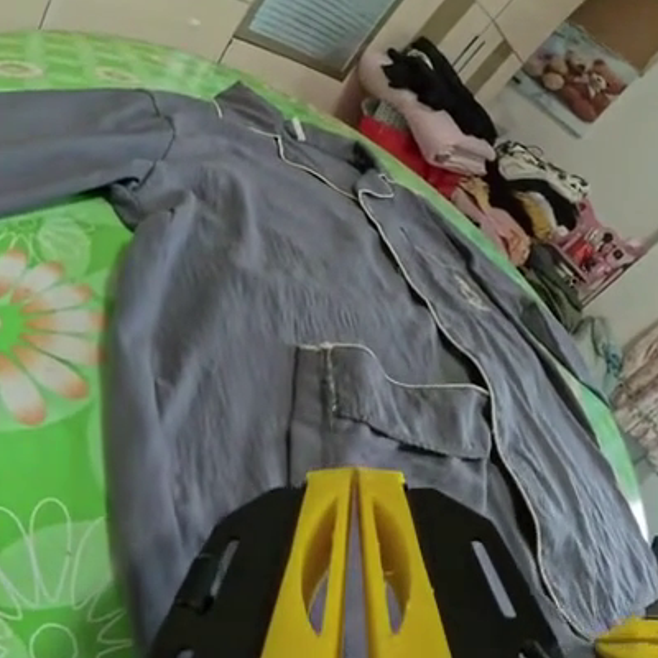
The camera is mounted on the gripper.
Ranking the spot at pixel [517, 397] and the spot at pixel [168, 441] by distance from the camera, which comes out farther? The spot at pixel [517, 397] is further.
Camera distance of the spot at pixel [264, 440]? The camera is 9.1 inches from the spot at pixel [264, 440].
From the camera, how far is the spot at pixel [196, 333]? Roughly 10.2 inches.
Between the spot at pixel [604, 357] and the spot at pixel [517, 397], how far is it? Straight line: 67.0 inches.
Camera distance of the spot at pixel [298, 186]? I'd say 21.3 inches.
